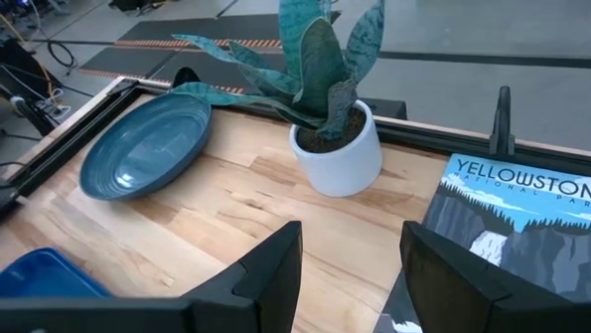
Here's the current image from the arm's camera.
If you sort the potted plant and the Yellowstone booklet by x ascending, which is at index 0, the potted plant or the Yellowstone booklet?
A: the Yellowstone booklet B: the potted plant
B
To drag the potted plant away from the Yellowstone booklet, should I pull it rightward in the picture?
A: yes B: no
B
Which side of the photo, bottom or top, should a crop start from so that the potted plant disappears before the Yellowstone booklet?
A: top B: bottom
A
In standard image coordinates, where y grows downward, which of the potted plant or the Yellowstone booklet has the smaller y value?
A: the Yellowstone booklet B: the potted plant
B
